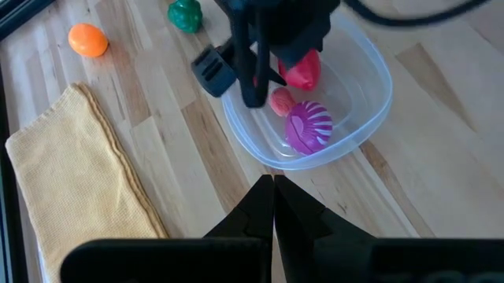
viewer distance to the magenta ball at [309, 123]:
0.261 meters.
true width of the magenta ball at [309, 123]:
0.046 meters.
